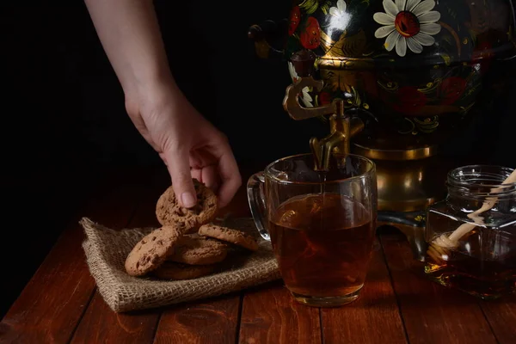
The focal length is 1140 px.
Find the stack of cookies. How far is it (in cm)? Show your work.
Location: (186, 239)
Edge pixels: (125, 265), (239, 230)
Span in the image = √((239 − 125)² + (265 − 230)²) = 119 px
Physical span ≈ 9.6 cm
Distance from the camera = focal length × physical span / span in the image = 1140 × 9.6 / 119 = 92.0 cm
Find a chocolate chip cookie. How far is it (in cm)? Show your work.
Location: (187, 214)
Edge pixels: (156, 212), (217, 204)
Span in the image = √((217 − 156)² + (212 − 204)²) = 62 px
Physical span ≈ 5.4 cm
Distance from the camera = focal length × physical span / span in the image = 1140 × 5.4 / 62 = 99.3 cm
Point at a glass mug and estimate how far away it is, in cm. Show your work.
Location: (317, 224)
Edge pixels: (298, 156), (338, 305)
Span in the image = √((338 − 298)² + (305 − 156)²) = 154 px
Physical span ≈ 11.7 cm
Distance from the camera = focal length × physical span / span in the image = 1140 × 11.7 / 154 = 86.6 cm
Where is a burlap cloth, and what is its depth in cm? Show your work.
Location: (168, 291)
Edge pixels: (89, 267), (278, 273)
Span in the image = √((278 − 89)² + (273 − 267)²) = 189 px
Physical span ≈ 15.0 cm
Distance from the camera = focal length × physical span / span in the image = 1140 × 15.0 / 189 = 90.5 cm
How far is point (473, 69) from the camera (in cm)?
93.5
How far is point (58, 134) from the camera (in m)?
1.232
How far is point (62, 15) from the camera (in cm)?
118.8
